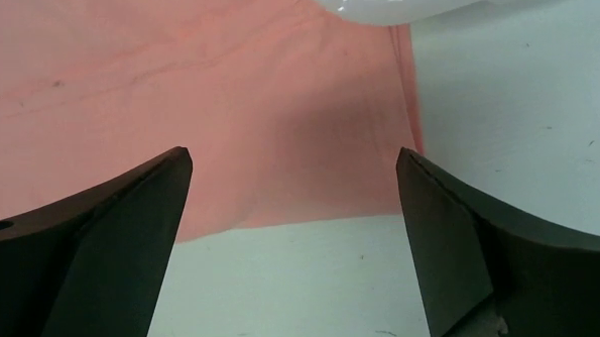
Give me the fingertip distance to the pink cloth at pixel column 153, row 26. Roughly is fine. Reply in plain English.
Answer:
The fingertips are 6 in from the pink cloth.
